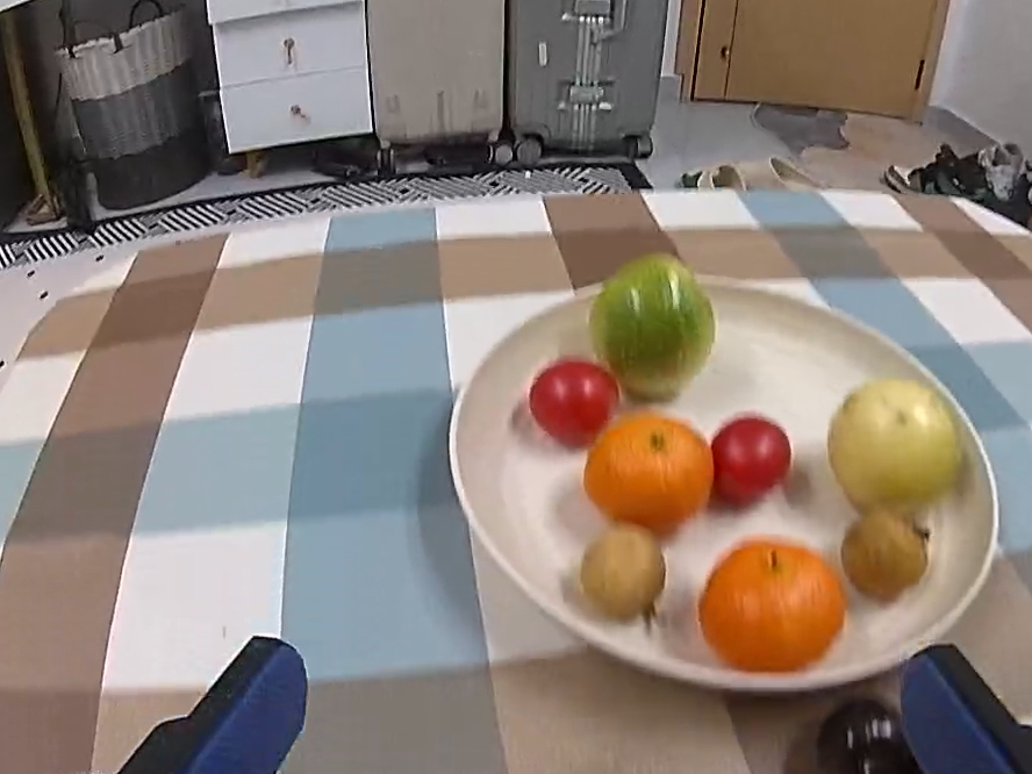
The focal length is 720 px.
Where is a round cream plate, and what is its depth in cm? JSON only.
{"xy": [786, 358], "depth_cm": 31.3}
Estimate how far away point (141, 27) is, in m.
1.146
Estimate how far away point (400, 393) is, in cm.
29.1
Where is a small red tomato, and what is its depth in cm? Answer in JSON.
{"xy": [573, 395], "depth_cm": 25.4}
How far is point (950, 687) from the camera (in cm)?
9.1
